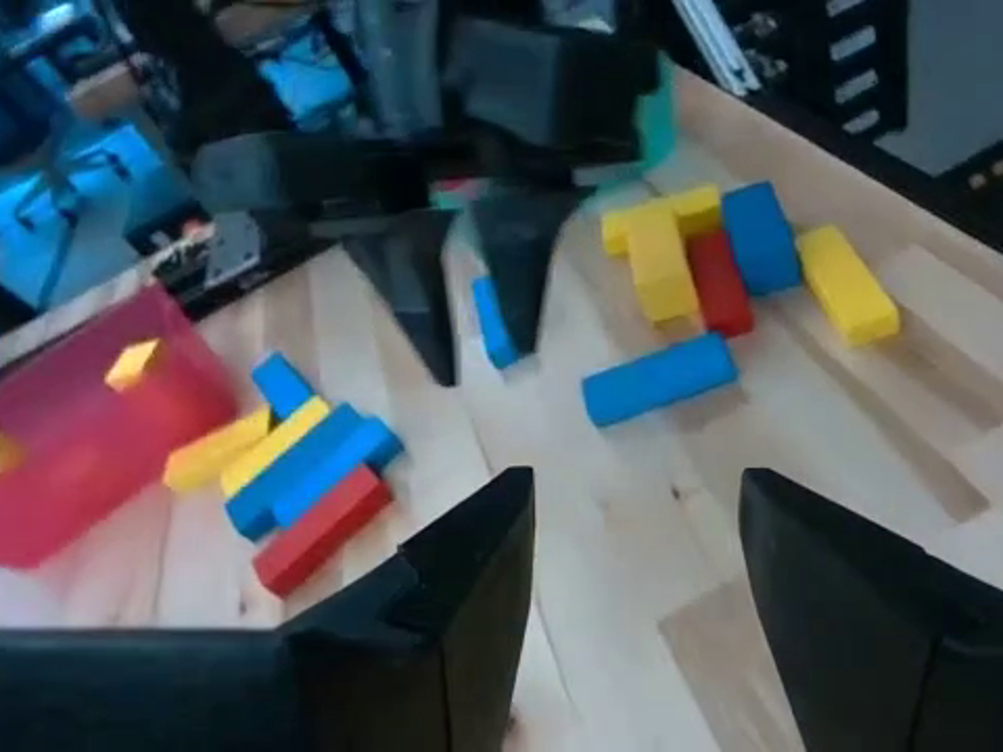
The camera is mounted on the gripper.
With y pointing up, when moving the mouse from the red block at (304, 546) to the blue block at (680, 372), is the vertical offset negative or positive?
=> positive
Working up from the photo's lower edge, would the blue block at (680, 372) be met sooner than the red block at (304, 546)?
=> no
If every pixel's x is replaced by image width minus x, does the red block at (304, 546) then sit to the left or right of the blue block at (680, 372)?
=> right
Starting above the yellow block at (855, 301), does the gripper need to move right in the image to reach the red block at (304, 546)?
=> no
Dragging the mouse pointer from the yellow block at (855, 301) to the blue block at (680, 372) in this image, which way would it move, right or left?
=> left
